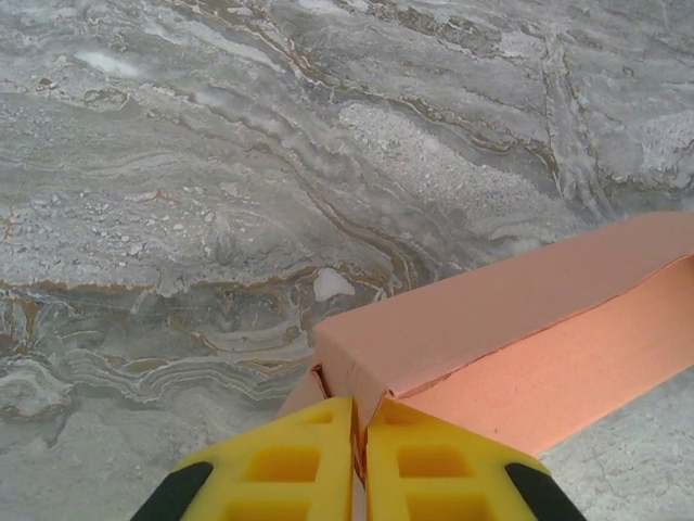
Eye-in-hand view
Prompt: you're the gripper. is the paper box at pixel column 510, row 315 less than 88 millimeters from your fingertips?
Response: Yes

